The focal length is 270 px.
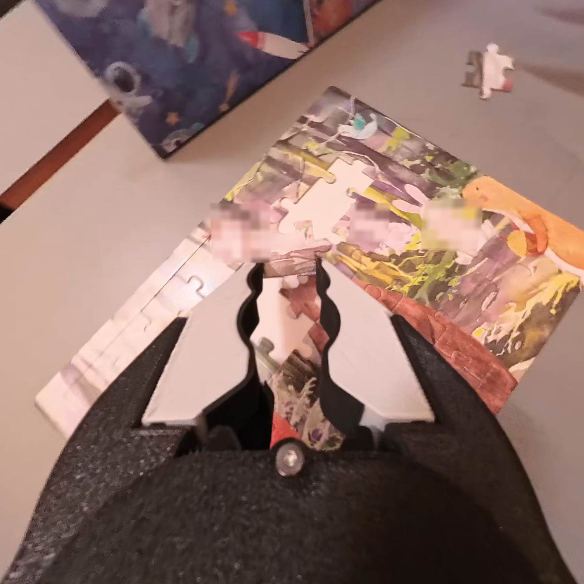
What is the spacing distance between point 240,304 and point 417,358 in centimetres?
6.1

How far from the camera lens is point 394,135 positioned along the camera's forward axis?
190mm

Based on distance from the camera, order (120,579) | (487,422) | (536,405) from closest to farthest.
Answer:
1. (120,579)
2. (487,422)
3. (536,405)

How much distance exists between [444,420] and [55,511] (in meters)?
0.080

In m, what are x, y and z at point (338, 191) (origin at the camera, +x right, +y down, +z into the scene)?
(0.033, -0.071, 0.185)

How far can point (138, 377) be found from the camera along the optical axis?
2.86 inches

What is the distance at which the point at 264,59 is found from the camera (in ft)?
0.639

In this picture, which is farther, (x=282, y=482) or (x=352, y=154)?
(x=352, y=154)

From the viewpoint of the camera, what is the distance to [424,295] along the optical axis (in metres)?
0.165

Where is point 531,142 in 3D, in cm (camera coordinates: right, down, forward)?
(16.5, -10.3, 18.0)

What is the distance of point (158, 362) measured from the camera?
0.252ft

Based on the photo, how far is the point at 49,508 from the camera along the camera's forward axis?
0.049 meters

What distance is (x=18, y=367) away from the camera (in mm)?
177

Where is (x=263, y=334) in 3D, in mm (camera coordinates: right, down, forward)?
(-18, 26, 169)

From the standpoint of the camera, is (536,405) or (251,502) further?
(536,405)

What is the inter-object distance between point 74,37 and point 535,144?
28.2 cm

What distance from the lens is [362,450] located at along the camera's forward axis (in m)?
0.057

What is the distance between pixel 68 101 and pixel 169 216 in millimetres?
147

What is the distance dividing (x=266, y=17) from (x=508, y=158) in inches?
7.49

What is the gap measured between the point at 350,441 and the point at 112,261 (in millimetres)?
197

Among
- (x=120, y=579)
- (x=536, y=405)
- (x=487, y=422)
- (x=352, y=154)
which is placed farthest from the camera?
(x=352, y=154)

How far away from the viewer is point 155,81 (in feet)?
0.540
